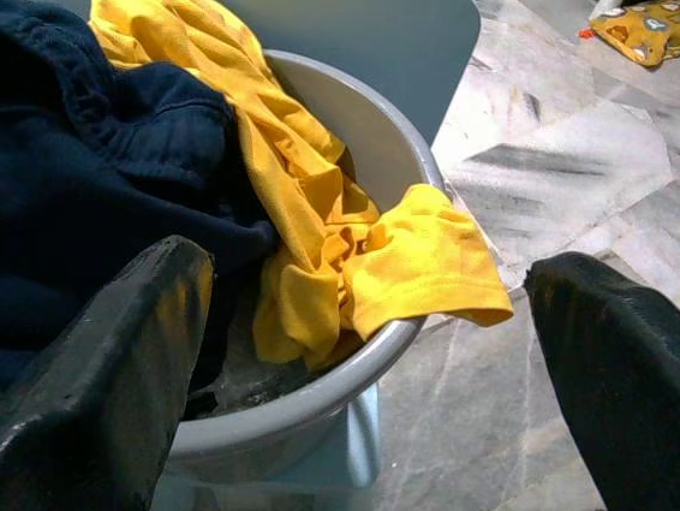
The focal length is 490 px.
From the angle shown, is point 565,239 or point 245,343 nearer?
point 245,343

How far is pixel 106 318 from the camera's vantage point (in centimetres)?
6.9

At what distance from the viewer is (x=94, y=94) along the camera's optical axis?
8.34 inches

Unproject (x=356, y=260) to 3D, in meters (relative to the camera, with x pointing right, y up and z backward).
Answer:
(0.010, -0.003, -0.297)

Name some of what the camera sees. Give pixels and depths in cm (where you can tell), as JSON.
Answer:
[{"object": "round grey plastic basin", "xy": [358, 126], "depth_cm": 38.3}, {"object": "crumpled yellow shirt", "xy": [311, 209]}]

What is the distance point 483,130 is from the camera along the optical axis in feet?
4.027

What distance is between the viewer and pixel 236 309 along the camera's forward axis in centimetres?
27.5

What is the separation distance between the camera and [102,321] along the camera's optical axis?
68mm

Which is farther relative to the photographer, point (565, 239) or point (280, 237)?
point (565, 239)

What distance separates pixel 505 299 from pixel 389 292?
59 millimetres

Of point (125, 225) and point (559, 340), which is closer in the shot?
point (559, 340)

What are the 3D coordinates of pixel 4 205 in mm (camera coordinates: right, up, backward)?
(-133, 20, -192)

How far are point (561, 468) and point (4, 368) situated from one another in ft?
2.689

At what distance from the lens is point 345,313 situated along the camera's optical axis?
28.6 cm

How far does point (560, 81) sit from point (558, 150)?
0.945 ft

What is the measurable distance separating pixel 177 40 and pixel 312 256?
0.153 meters

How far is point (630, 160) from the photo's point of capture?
1.204 metres

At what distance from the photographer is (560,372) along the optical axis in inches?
3.61
